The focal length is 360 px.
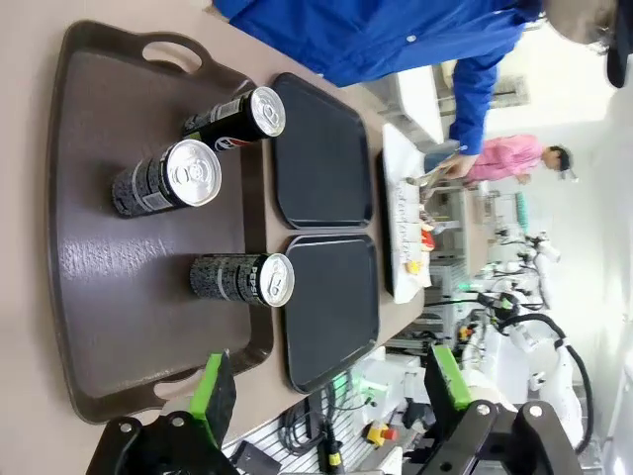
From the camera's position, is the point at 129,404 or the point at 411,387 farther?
the point at 411,387

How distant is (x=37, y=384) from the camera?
0.237 m

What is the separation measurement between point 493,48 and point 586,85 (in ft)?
13.401

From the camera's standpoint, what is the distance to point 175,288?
0.380 m

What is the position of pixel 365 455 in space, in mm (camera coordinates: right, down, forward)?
(172, 753, 1107)

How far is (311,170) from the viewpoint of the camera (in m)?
0.623

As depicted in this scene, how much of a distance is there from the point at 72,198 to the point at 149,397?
215 mm

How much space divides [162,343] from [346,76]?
61.0 centimetres

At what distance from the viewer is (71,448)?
0.830 ft

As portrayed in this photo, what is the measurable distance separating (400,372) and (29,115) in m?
1.099

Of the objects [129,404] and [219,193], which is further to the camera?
[219,193]

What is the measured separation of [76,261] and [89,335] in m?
0.072

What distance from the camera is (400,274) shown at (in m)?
0.844

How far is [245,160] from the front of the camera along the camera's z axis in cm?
47.1

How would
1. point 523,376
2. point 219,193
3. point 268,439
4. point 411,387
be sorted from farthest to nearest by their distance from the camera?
1. point 523,376
2. point 411,387
3. point 268,439
4. point 219,193

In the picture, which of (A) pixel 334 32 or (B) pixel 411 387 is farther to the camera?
(B) pixel 411 387

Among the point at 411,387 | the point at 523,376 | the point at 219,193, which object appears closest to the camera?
the point at 219,193

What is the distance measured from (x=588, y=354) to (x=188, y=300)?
527.8 centimetres

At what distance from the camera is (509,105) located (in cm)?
380.3

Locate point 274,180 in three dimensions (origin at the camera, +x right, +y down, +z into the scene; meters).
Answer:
(-0.064, -0.093, 0.535)

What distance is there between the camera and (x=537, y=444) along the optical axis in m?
0.071

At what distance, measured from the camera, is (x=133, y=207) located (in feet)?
0.956

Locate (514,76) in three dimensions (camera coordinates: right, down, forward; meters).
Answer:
(2.462, -2.057, 3.661)
